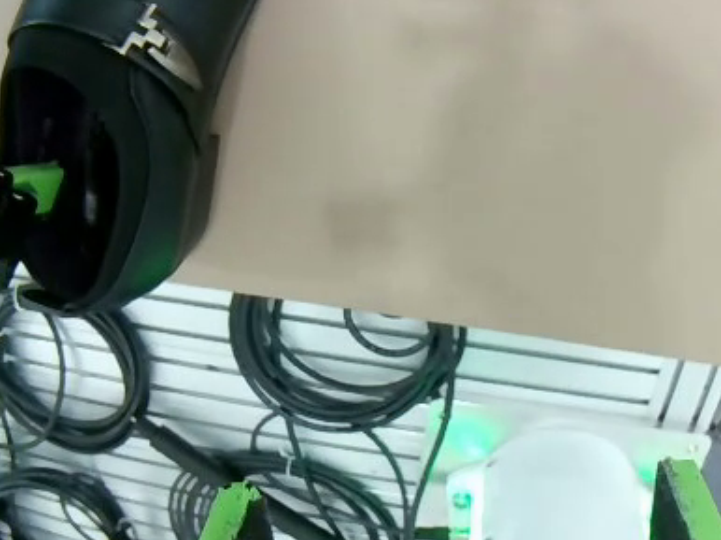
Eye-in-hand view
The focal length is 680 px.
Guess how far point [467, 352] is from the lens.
Around 20 in
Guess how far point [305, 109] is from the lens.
Around 12 in
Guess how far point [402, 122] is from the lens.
Around 12 in
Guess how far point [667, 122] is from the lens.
Around 11 in
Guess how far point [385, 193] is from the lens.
Around 13 in
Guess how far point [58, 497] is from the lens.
Around 26 in
